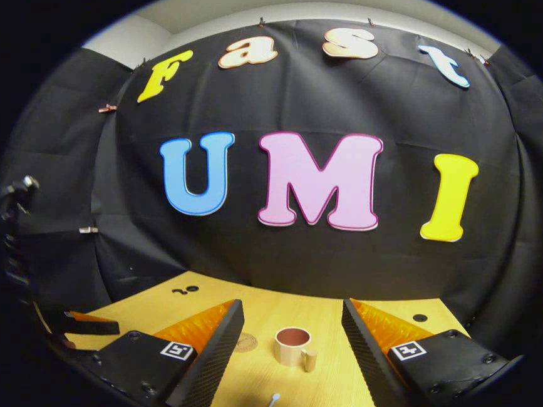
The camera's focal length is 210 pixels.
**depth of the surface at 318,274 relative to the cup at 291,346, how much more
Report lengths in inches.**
12.0 inches, approximately.

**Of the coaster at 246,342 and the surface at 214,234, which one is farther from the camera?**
It's the surface at 214,234.

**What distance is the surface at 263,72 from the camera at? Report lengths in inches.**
22.2 inches or so.

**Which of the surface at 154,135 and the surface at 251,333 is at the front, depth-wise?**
Pretty sure it's the surface at 251,333.

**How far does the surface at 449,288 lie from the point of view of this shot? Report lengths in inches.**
Its depth is about 17.5 inches.

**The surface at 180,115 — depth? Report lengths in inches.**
25.5 inches or so.

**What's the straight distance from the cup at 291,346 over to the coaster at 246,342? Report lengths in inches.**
It's about 6.6 inches.

